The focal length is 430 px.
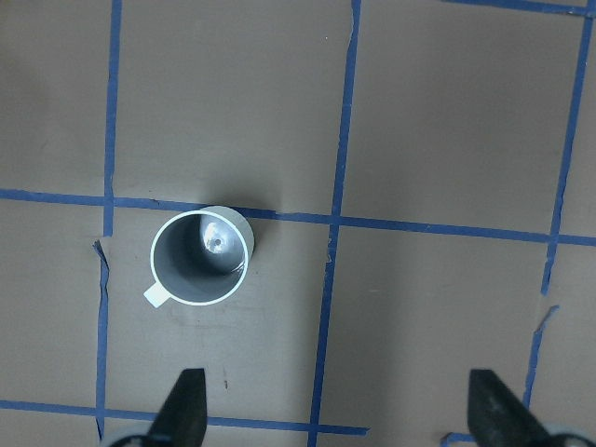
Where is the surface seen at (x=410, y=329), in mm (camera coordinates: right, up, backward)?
(122, -116, -481)

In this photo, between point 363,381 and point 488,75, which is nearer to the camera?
point 488,75

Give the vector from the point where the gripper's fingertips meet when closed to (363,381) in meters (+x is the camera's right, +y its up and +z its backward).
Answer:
(0.059, -0.118, -0.326)

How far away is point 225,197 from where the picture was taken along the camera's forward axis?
0.459 meters

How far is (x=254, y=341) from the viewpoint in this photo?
0.479 metres

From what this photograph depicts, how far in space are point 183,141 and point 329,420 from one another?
0.349m

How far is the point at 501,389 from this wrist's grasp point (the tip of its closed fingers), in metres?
0.058

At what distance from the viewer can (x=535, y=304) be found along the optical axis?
480 mm

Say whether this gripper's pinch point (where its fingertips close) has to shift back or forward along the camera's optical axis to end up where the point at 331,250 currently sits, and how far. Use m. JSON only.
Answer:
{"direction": "forward", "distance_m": 0.308}

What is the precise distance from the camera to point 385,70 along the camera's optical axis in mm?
447

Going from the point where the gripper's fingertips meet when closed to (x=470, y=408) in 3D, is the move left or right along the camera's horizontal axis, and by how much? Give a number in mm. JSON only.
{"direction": "right", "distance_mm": 45}

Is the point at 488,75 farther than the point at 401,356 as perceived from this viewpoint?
No

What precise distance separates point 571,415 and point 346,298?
0.978 ft

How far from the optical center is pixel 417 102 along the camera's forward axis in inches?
17.79

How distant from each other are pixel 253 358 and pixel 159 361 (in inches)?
4.10

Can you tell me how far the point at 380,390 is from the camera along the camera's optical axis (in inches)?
19.22

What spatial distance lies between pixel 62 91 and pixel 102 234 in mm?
151

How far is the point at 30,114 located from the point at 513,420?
49.9cm

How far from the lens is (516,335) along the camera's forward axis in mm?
484

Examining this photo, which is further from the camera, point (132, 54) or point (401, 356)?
point (401, 356)

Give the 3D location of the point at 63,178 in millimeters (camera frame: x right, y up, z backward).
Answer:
(-248, 49, -453)

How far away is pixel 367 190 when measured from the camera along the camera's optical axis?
46.1 centimetres

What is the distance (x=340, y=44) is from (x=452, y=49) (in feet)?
0.380

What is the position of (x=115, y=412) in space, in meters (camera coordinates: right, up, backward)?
(-0.208, -0.210, -0.486)

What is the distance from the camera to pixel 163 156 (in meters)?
0.453
